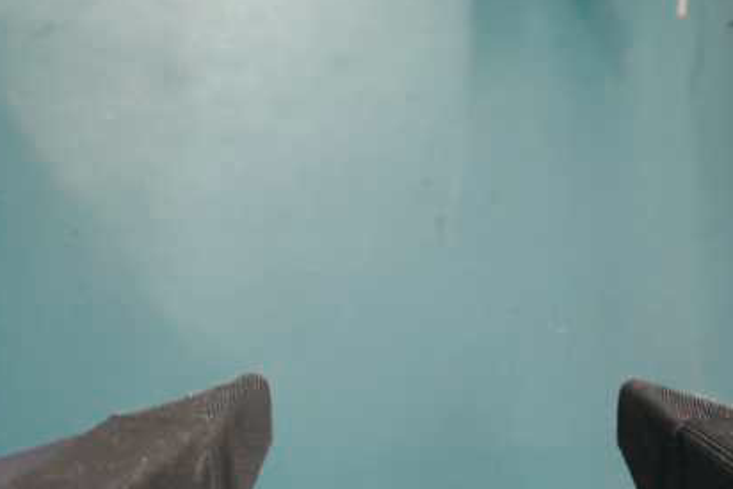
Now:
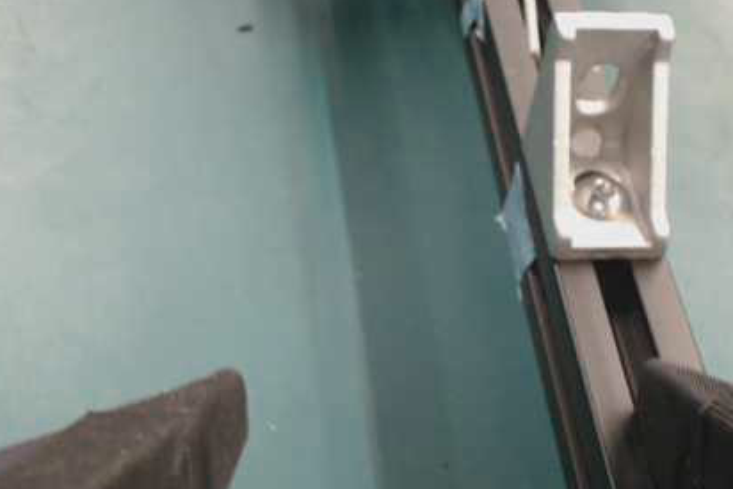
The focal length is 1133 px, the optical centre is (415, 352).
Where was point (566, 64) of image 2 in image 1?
out of view
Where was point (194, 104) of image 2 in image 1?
[699, 84]
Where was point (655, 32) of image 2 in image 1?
out of view
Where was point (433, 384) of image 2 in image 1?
out of view
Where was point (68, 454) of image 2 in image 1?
on the gripper
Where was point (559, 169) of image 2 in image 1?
out of view
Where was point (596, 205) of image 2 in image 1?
out of view
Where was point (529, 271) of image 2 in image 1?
out of view
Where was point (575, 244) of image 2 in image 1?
out of view
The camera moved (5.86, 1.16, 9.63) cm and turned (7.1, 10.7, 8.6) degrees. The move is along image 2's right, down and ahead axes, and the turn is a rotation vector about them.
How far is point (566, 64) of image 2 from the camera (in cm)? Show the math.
In image 1: out of view, so can't triangulate
Depth ≈ 17.7 cm
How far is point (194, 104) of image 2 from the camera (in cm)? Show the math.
In image 1: (699, 84)
Lens distortion: small
Corrected for the turn = (699, 84) rotated by (-7.1, -10.7, -8.6) degrees = (448, 212)
Shift in x = 448 - 194 = 254 px
Pixels from centre = 448 - 415 = 33 px
Depth = (focal length × move right - pixels from centre × move ahead) / shift = (1133 × 5.86 - 33 × 9.63) / 254 = (6639.38 - 317.79) / 254 = 6321.59 / 254 = 24.9 cm
